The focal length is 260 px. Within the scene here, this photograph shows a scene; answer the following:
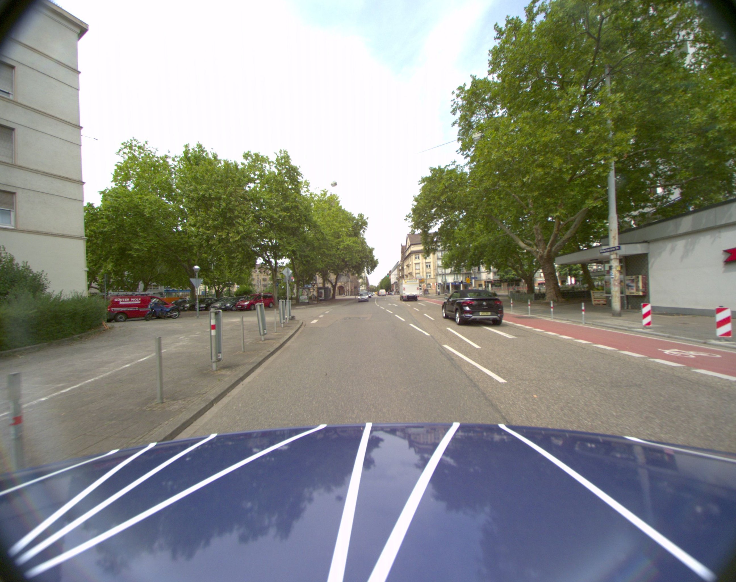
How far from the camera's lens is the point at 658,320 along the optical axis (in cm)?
1009

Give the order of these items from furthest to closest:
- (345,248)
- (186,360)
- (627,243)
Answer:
(345,248) > (627,243) > (186,360)

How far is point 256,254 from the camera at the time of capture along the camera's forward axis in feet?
109

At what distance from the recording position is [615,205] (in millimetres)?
11721

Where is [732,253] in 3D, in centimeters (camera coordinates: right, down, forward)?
(1322, -147, 941)

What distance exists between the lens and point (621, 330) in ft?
30.3

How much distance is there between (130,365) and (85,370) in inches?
28.9

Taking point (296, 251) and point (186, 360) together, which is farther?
point (296, 251)

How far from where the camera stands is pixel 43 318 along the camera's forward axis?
24.0 ft

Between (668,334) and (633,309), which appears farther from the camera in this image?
(633,309)

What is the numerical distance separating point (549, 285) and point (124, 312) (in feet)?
101

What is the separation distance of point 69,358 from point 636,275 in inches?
896

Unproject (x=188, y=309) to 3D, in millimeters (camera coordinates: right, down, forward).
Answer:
(-21594, 1810, 30877)

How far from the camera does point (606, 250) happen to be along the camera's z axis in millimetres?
12051

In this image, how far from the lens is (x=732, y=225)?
952 cm

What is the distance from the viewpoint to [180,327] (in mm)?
12598

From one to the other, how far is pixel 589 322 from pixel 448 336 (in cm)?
733

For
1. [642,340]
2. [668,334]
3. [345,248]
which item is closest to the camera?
[642,340]

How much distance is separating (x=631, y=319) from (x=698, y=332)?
3013 mm

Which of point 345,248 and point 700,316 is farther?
point 345,248

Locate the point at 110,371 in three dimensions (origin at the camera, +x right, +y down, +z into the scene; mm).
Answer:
(-5645, 1692, 5626)

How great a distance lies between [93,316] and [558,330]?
684 inches

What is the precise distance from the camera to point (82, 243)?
14.0 metres
